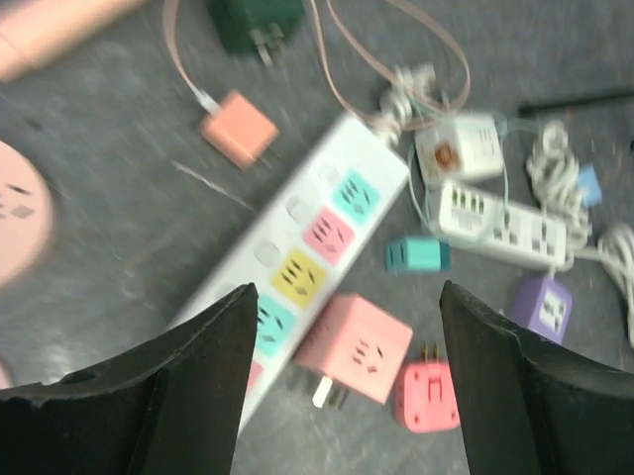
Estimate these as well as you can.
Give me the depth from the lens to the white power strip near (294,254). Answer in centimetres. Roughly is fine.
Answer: 32 cm
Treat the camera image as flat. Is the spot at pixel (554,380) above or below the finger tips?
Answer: below
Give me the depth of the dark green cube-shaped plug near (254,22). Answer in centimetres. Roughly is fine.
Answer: 32 cm
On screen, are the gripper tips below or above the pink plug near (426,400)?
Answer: above
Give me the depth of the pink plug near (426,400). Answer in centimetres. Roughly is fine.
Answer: 37 cm
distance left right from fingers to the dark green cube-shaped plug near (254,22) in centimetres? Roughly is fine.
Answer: left 7 cm
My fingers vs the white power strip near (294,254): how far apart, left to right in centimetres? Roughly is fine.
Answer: left 4 cm
